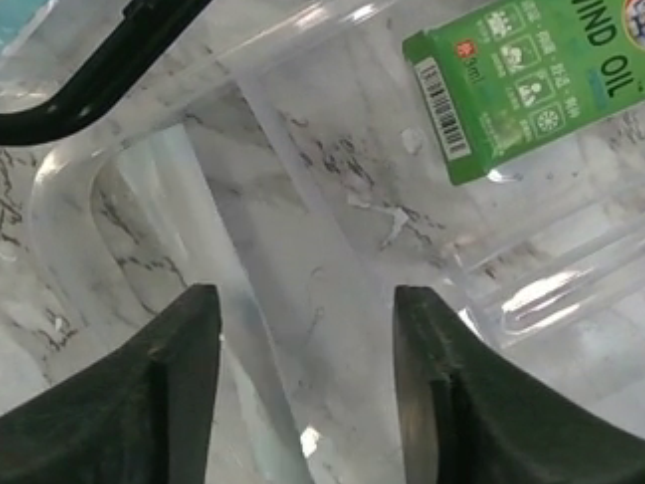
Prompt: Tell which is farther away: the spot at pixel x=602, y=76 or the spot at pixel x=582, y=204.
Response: the spot at pixel x=582, y=204

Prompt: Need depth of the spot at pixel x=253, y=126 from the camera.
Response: about 18.7 cm

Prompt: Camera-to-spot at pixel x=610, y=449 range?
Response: about 7.2 cm

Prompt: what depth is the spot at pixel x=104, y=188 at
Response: about 19.0 cm

